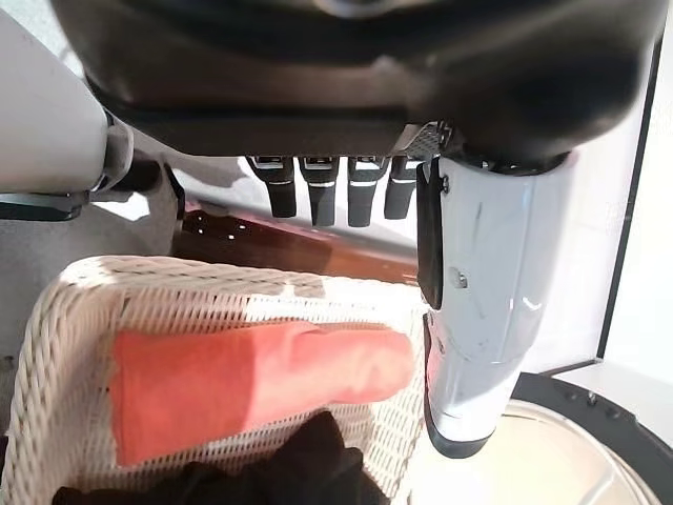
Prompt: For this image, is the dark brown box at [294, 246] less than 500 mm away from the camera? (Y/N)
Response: Y

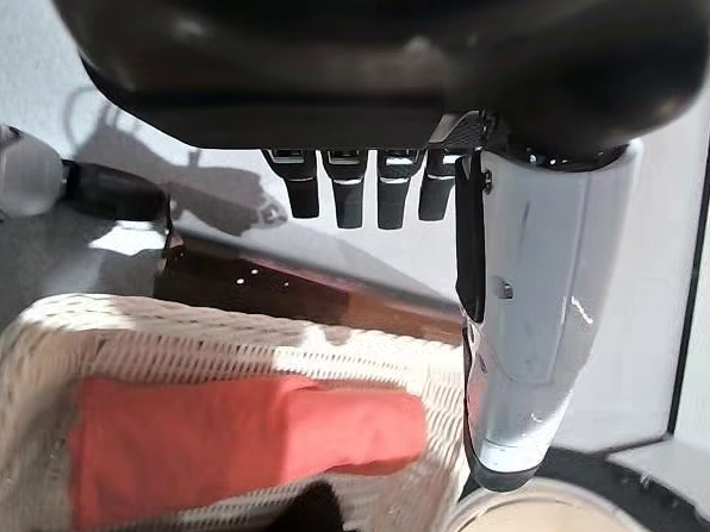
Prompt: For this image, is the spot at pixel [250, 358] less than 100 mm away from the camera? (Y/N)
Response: N

